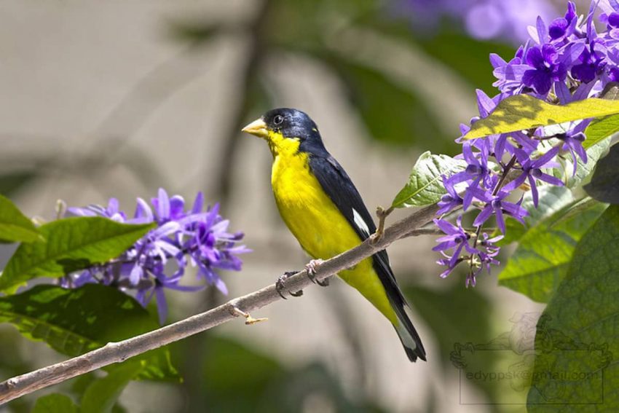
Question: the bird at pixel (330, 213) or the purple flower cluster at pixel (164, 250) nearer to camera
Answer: The purple flower cluster is closer to the camera.

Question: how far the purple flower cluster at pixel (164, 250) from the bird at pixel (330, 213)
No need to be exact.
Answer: My estimate is 9 centimeters.

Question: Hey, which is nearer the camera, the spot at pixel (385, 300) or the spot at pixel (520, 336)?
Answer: The spot at pixel (520, 336).

